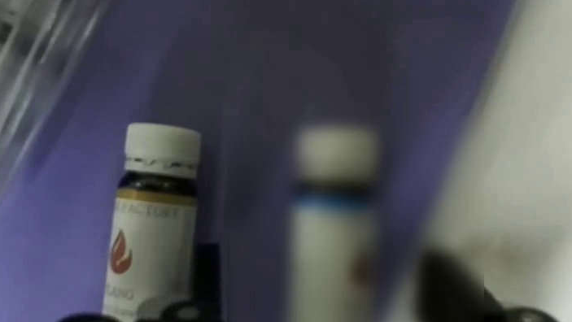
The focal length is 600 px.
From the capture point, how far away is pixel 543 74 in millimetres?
193

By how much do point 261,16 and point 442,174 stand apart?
7.3 centimetres

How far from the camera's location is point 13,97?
16.4 cm

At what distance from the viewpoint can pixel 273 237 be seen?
7.22 inches

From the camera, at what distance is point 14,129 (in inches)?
6.57

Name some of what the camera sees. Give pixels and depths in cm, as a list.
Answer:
- blue-banded bottle [333, 270]: 15.8 cm
- flame-labelled bottle [153, 229]: 15.8 cm

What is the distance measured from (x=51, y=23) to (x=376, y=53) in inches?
3.77

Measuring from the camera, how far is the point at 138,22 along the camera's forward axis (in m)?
0.184

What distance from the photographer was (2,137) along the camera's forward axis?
0.543 ft

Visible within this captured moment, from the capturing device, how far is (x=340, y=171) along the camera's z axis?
0.534 ft

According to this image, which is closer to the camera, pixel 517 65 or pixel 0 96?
pixel 0 96

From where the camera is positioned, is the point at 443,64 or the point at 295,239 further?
the point at 443,64

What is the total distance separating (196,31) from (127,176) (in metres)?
0.052

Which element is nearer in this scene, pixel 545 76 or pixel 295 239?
pixel 295 239

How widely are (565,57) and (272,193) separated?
9.7cm

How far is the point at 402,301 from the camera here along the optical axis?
0.185 metres

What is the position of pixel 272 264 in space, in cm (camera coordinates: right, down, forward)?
(-0.4, 3.2, 18.3)

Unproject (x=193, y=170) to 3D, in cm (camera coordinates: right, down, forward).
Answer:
(-2.7, 0.3, 16.9)
